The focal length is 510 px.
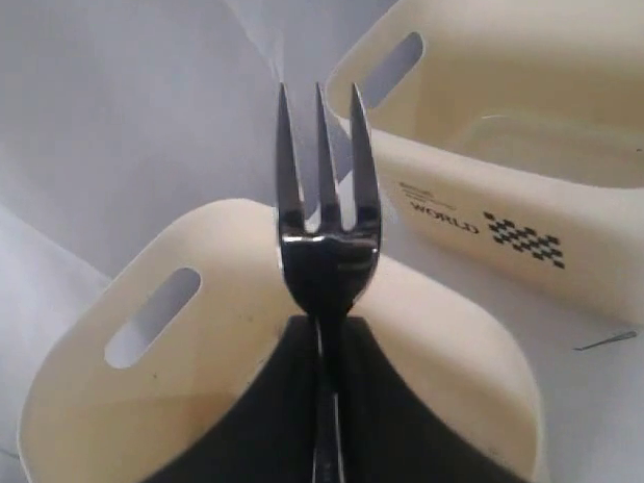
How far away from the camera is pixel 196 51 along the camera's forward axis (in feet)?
1.39

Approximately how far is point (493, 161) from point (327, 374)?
1.260 ft

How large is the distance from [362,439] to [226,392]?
13.82 inches

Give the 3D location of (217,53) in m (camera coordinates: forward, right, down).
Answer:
(0.438, -0.090, -0.163)

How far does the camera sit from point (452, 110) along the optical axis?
0.46 metres

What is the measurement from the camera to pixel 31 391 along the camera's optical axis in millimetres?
293

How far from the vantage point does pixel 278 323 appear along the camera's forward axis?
417 mm

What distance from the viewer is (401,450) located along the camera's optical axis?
2.72 inches

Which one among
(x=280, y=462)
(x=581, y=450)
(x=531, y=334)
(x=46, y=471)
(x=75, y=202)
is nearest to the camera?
(x=280, y=462)

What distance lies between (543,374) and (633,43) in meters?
0.23

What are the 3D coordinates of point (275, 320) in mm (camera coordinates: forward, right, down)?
(413, -38, 63)

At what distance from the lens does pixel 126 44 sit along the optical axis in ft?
1.26

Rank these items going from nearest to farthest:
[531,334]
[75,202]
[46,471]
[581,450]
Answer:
1. [46,471]
2. [581,450]
3. [531,334]
4. [75,202]

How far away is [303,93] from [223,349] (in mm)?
270

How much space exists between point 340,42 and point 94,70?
25.8cm

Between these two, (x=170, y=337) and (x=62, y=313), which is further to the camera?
(x=62, y=313)

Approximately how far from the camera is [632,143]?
1.310 ft

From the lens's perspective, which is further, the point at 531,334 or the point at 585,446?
the point at 531,334

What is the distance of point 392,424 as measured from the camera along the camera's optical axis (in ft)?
0.25

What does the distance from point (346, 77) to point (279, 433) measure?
1.093ft

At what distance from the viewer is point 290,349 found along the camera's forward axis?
0.10 meters

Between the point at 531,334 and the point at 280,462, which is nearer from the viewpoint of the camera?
the point at 280,462

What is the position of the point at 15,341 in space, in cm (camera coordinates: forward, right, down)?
(41.0, -24.1, 7.8)
